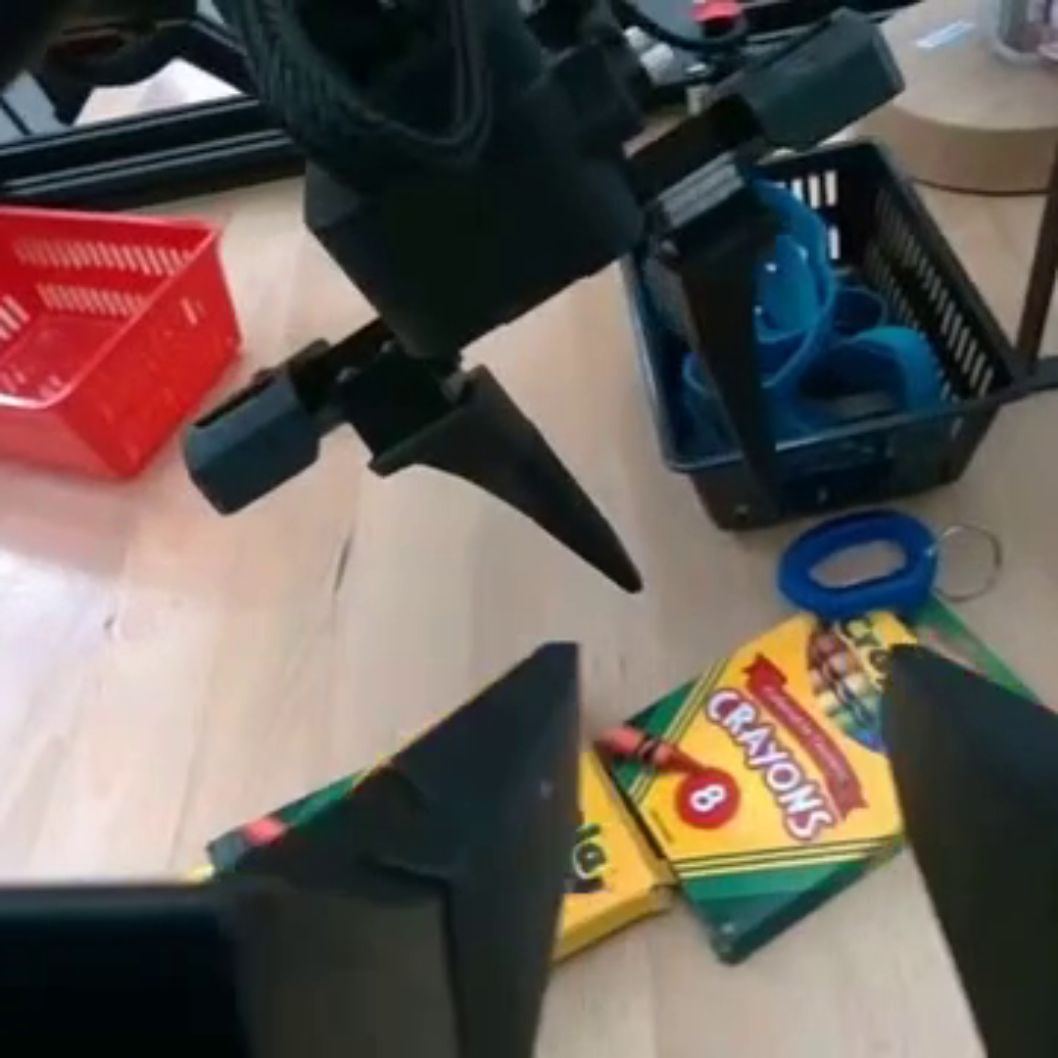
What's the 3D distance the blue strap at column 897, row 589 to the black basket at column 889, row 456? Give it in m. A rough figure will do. 0.04 m
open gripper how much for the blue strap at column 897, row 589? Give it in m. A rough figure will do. 0.05 m
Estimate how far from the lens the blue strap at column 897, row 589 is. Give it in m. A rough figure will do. 0.29 m
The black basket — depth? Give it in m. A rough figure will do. 0.31 m
